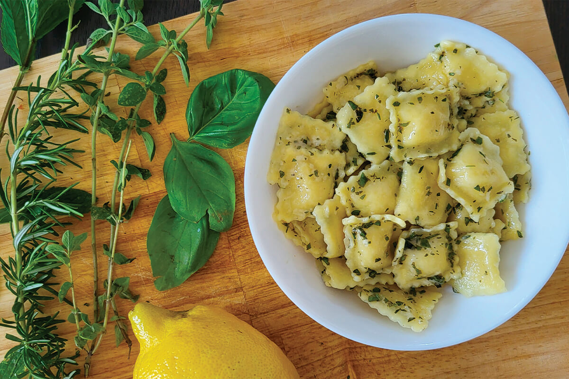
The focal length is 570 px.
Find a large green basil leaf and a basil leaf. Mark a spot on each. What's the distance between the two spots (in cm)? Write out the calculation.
Large green basil leaf: pixel (177, 245), depth: about 33.5 cm
Basil leaf: pixel (200, 184), depth: about 33.0 cm
Gap in the image plane: about 3.8 cm
Depth gap = 33.5 - 33.0 = 0.5 cm
Straight-line distance = sqrt(gap in the image plane^2 + depth gap^2) = sqrt(3.8^2 + 0.5^2) = 3.8 cm
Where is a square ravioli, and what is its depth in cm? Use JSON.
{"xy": [475, 174], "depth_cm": 28.3}
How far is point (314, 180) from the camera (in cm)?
30.0
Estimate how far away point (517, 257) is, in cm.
29.4
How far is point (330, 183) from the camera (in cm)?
30.2
